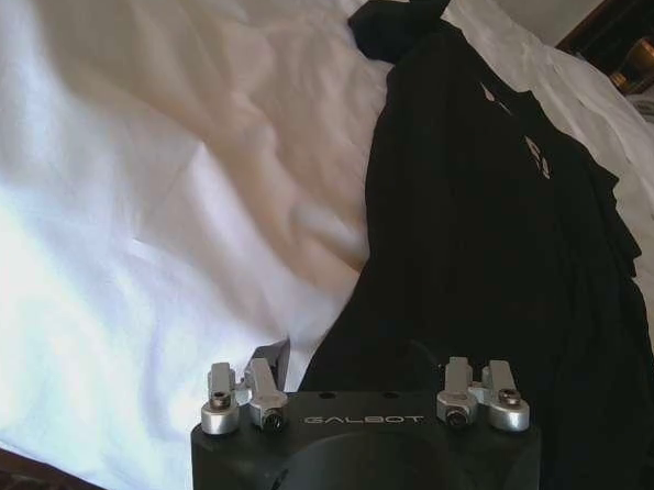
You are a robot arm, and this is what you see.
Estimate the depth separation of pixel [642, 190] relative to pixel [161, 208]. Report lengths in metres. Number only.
0.719

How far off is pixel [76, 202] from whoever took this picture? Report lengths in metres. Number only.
0.179

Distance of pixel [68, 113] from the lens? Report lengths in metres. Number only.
0.179

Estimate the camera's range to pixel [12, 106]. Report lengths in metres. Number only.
0.168

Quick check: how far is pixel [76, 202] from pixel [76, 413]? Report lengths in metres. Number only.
0.102

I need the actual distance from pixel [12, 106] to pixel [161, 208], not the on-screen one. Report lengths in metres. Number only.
0.067

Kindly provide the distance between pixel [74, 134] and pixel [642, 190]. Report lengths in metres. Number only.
1.076

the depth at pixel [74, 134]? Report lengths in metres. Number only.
0.179

